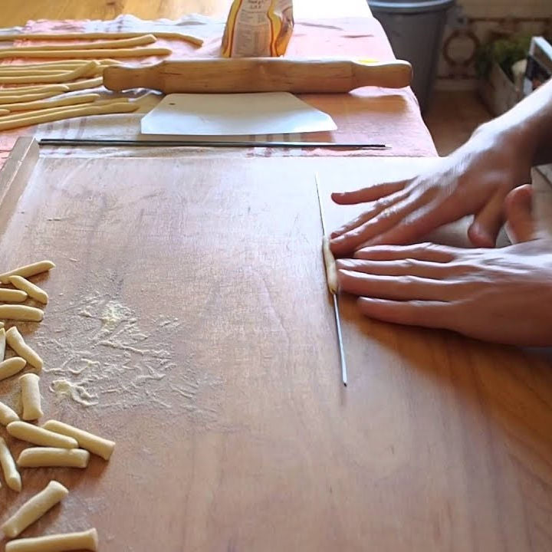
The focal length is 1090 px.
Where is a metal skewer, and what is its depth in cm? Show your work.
Pixel: (334, 297)
Opposite edges: (316, 172), (345, 384)
Apparent span = √((345 - 316)² + (384 - 172)²) = 214 px
Physical span ≈ 18.4 cm
Depth = focal length × physical span / apparent span = 1090 × 18.4 / 214 = 93.7 cm
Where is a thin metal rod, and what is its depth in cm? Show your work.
Pixel: (204, 144)
Opposite edges: (38, 141), (388, 147)
Apparent span = √((388 - 38)² + (147 - 141)²) = 350 px
Physical span ≈ 41.1 cm
Depth = focal length × physical span / apparent span = 1090 × 41.1 / 350 = 128.0 cm
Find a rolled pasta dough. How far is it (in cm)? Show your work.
Pixel: (53, 458)
Opposite edges: (18, 458), (89, 458)
Apparent span = 89 - 18 = 71 px
Physical span ≈ 5.6 cm
Depth = focal length × physical span / apparent span = 1090 × 5.6 / 71 = 86.0 cm
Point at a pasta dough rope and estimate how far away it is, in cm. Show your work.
Pixel: (83, 438)
Opposite edges: (46, 422), (112, 451)
Apparent span = √((112 - 46)² + (451 - 422)²) = 72 px
Physical span ≈ 5.7 cm
Depth = focal length × physical span / apparent span = 1090 × 5.7 / 72 = 86.3 cm
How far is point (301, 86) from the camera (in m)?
1.394
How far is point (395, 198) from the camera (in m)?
1.085
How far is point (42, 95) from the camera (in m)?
1.385
